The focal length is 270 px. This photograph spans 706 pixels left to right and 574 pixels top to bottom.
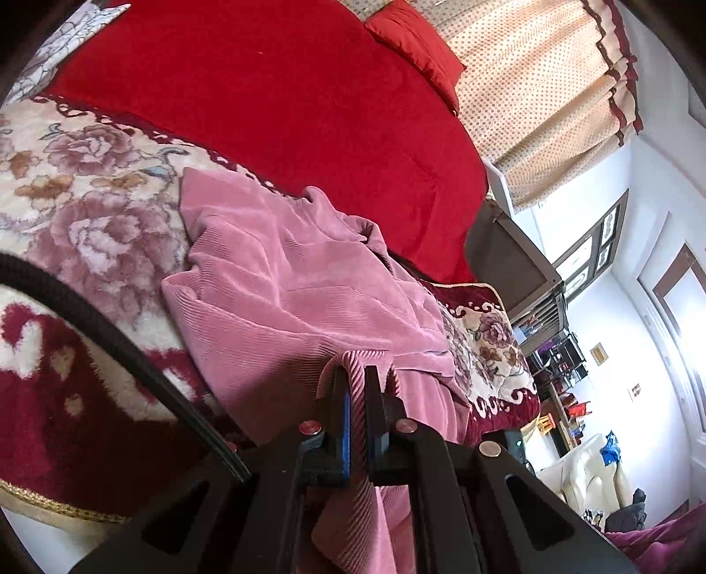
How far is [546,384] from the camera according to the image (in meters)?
3.513

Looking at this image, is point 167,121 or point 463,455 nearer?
point 463,455

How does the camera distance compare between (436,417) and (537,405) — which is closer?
(436,417)

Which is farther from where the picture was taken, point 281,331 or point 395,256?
point 395,256

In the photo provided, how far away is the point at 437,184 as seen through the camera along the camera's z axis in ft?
2.364

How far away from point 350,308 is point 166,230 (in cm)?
17.5

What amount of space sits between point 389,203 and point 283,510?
2.190 feet

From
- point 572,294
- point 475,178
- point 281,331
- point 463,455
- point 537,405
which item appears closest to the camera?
point 463,455

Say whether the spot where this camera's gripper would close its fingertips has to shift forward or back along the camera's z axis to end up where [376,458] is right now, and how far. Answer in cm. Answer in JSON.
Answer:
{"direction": "back", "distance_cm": 6.1}

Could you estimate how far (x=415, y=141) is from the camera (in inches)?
24.64

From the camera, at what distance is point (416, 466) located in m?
0.061

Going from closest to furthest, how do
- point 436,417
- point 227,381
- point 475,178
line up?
point 227,381 → point 436,417 → point 475,178

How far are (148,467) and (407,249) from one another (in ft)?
2.305

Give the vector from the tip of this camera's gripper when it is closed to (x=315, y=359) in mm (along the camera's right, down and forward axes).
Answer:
(-24, 2, 45)

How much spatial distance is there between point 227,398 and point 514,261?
1230 mm

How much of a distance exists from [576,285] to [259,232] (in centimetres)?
463.5

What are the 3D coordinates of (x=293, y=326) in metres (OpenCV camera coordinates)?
(-0.040, 0.016, 0.182)

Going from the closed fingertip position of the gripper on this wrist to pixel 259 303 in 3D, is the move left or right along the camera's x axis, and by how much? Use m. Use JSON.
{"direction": "left", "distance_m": 0.062}

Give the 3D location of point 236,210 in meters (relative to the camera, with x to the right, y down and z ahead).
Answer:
(-0.104, -0.085, 0.220)

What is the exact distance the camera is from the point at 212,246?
17.6 cm

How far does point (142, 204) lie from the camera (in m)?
0.172

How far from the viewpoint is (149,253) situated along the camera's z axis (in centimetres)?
15.3

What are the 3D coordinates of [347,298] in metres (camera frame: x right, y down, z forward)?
(-0.004, -0.005, 0.243)

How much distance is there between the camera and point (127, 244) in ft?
0.464

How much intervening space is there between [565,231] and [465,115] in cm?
185.4

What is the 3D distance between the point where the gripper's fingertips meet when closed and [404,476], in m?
0.068

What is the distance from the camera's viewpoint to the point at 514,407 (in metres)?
0.609
